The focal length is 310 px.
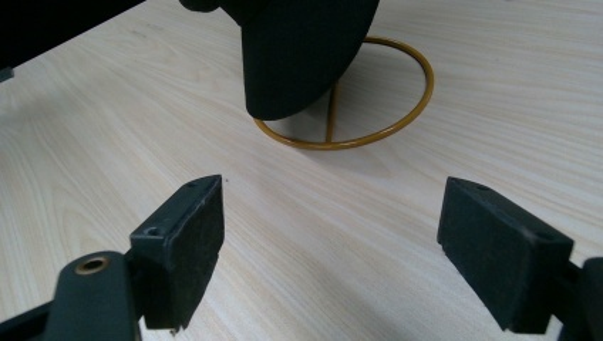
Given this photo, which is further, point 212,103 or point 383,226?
point 212,103

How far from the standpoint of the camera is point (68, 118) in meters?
0.349

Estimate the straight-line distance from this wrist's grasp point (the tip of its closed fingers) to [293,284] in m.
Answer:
0.083

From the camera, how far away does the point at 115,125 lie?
316 millimetres

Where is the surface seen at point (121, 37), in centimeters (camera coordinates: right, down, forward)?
(-27.9, -20.7, 47.8)

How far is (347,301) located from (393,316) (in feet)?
0.075

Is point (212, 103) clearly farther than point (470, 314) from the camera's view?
Yes

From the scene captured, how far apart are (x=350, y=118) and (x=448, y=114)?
72mm

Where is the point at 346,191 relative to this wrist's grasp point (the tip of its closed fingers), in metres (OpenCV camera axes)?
(0.021, 0.007, 0.091)

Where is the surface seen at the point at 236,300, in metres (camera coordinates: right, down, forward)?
(-0.036, 0.073, 0.173)

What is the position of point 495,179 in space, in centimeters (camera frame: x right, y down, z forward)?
(11.8, 0.6, 18.6)

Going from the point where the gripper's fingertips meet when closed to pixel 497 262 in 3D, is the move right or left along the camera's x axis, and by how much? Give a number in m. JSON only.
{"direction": "right", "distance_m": 0.038}

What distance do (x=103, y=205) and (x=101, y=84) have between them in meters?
0.216

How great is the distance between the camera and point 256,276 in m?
0.179

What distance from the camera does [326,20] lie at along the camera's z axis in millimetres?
141

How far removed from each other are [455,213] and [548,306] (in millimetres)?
32

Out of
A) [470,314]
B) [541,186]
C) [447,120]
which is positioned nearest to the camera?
[470,314]

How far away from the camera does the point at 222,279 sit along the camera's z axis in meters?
0.182

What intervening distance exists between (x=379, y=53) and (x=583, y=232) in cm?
21.3

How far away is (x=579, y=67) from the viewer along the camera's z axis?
228 mm

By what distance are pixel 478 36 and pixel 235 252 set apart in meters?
0.280

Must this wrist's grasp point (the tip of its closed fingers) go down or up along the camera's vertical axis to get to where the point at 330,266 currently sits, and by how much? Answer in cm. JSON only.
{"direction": "down", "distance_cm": 4.8}

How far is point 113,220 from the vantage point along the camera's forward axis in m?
0.231

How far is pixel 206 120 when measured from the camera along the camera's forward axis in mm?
287

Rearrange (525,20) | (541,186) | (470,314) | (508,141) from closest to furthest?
(470,314) < (541,186) < (508,141) < (525,20)

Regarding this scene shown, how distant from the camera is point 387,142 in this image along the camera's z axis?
0.223 metres

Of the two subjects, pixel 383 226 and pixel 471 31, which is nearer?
pixel 383 226
